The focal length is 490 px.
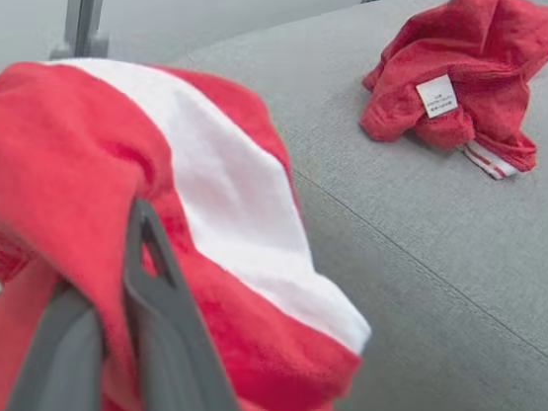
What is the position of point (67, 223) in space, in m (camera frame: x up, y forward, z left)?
(-0.003, 0.075, 0.034)

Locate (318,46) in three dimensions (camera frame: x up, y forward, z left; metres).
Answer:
(0.190, 0.607, -0.051)

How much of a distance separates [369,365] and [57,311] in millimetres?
400

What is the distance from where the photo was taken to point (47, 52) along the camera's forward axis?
0.645 metres

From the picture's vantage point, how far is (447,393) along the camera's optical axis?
0.409 meters

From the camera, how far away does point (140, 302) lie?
0.072m

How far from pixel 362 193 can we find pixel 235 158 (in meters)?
0.330

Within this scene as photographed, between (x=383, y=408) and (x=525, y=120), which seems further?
(x=525, y=120)

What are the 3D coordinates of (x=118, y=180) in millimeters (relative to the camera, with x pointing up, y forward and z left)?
(5, 86, 28)

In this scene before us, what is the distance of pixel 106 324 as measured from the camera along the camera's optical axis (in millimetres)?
71

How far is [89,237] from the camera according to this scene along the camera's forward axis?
76mm

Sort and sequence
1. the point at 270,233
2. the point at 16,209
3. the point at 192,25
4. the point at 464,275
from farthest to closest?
the point at 192,25 → the point at 464,275 → the point at 270,233 → the point at 16,209

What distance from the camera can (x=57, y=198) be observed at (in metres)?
0.078

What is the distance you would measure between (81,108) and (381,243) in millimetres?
356

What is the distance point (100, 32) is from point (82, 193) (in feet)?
2.392

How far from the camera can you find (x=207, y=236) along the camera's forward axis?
0.386 ft

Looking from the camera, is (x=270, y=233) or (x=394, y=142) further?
(x=394, y=142)

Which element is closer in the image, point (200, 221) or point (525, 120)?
point (200, 221)

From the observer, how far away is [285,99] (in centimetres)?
49.9

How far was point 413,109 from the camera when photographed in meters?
0.462

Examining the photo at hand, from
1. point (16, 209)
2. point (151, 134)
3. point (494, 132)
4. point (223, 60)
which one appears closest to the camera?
point (16, 209)

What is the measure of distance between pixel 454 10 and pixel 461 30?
19mm

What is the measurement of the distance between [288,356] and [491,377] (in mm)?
329
